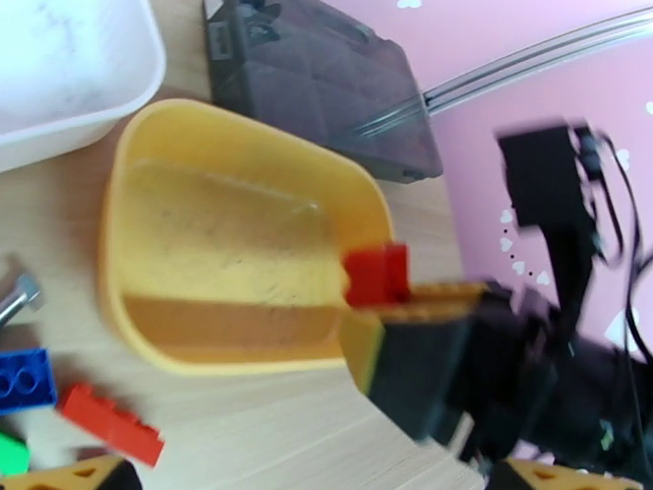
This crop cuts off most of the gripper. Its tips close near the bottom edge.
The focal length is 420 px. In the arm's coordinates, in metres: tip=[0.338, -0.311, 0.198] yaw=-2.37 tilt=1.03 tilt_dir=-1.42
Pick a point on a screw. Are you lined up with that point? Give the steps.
Screw: pixel (5, 305)
Spot straight below the gripper: (114, 432)
Error right in the image ≈ -0.069 m
Error up in the image ≈ 0.062 m
Image right, in the arm's axes = (cos(yaw), sin(yaw)) = (cos(-2.37), sin(-2.37)) = (-0.717, -0.697)
Image up, in the arm's axes = (-sin(yaw), cos(yaw)) = (0.697, -0.717)
Move = error right × image right + error up × image up = -0.069 × (-0.717, -0.697) + 0.062 × (0.697, -0.717) = (0.093, 0.004) m
Target = tip + move = (0.338, -0.311) + (0.093, 0.004) = (0.431, -0.307) m
Distance to move = √(0.093² + 0.004²) = 0.093 m
Lined up (within 0.02 m)? 0.093 ≥ 0.02, so no
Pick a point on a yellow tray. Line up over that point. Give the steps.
Yellow tray: pixel (209, 335)
Spot straight below the gripper: (114, 432)
Error right in the image ≈ 0.076 m
Error up in the image ≈ 0.070 m
Image right, in the arm's axes = (cos(yaw), sin(yaw)) = (cos(-2.37), sin(-2.37)) = (-0.717, -0.697)
Image up, in the arm's axes = (-sin(yaw), cos(yaw)) = (0.697, -0.717)
Move = error right × image right + error up × image up = 0.076 × (-0.717, -0.697) + 0.070 × (0.697, -0.717) = (-0.006, -0.103) m
Target = tip + move = (0.338, -0.311) + (-0.006, -0.103) = (0.332, -0.414) m
Distance to move = √((-0.006)² + (-0.103)²) = 0.103 m
Lined up already (within 0.02 m)? 0.103 ≥ 0.02, so no
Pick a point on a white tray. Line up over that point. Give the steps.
White tray: pixel (42, 140)
Spot straight below the gripper: (114, 432)
Error right in the image ≈ -0.073 m
Error up in the image ≈ 0.146 m
Image right, in the arm's axes = (cos(yaw), sin(yaw)) = (cos(-2.37), sin(-2.37)) = (-0.717, -0.697)
Image up, in the arm's axes = (-sin(yaw), cos(yaw)) = (0.697, -0.717)
Move = error right × image right + error up × image up = -0.073 × (-0.717, -0.697) + 0.146 × (0.697, -0.717) = (0.154, -0.054) m
Target = tip + move = (0.338, -0.311) + (0.154, -0.054) = (0.492, -0.365) m
Distance to move = √(0.154² + (-0.054)²) = 0.163 m
Lined up already (within 0.02 m)? 0.163 ≥ 0.02, so no
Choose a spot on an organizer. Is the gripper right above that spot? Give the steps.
Organizer: pixel (328, 76)
Spot straight below the gripper: (114, 432)
Error right in the image ≈ 0.137 m
Error up in the image ≈ 0.310 m
Image right, in the arm's axes = (cos(yaw), sin(yaw)) = (cos(-2.37), sin(-2.37)) = (-0.717, -0.697)
Image up, in the arm's axes = (-sin(yaw), cos(yaw)) = (0.697, -0.717)
Move = error right × image right + error up × image up = 0.137 × (-0.717, -0.697) + 0.310 × (0.697, -0.717) = (0.118, -0.318) m
Target = tip + move = (0.338, -0.311) + (0.118, -0.318) = (0.456, -0.629) m
Distance to move = √(0.118² + (-0.318)²) = 0.339 m
Lined up (within 0.02 m)? 0.339 ≥ 0.02, so no
